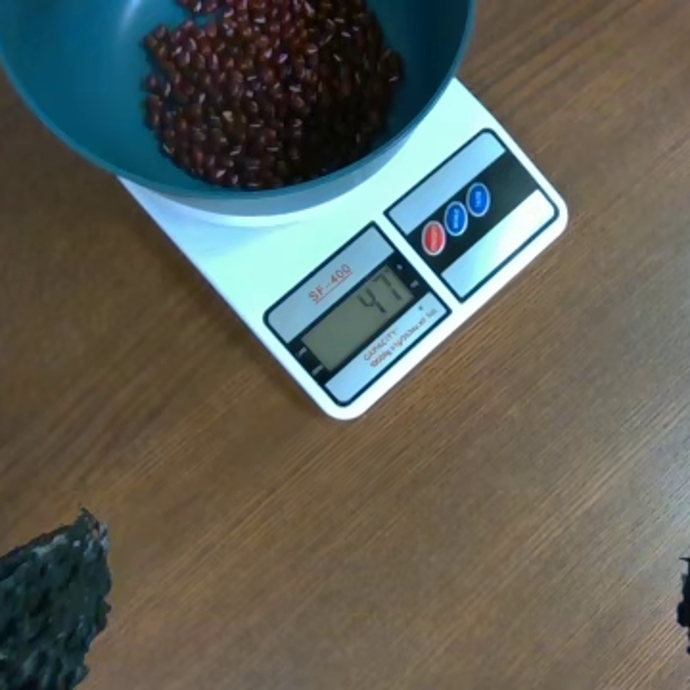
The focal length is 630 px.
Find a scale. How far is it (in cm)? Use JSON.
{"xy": [353, 284], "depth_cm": 28.6}
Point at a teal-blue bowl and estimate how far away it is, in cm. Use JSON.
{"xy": [68, 41], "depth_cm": 24.0}
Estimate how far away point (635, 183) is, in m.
0.326
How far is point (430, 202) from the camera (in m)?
0.293
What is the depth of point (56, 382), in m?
0.290
